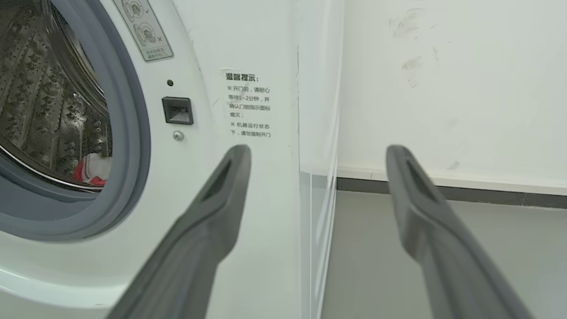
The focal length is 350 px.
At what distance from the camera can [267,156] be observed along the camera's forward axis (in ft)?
0.845

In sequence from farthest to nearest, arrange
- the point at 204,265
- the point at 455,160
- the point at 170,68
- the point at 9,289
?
1. the point at 455,160
2. the point at 9,289
3. the point at 170,68
4. the point at 204,265

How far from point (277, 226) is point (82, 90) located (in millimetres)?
559

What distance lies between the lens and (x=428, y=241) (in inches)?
3.11

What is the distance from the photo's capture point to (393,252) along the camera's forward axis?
786 millimetres

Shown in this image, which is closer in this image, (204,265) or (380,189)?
(204,265)

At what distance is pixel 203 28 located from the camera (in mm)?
218

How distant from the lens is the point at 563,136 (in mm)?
771

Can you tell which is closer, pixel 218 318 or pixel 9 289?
pixel 218 318

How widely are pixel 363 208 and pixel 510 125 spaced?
41.9 cm

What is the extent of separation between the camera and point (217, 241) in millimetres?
85

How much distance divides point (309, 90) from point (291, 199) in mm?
86

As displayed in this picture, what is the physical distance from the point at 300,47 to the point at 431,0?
0.638 meters

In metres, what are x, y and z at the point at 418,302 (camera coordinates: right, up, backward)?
(0.261, -0.277, -0.667)

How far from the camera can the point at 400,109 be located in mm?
840

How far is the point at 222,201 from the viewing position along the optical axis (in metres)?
0.089

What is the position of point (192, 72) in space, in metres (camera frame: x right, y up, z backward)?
(-0.067, 0.064, -0.257)

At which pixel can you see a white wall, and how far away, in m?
[496,27], 0.698 m
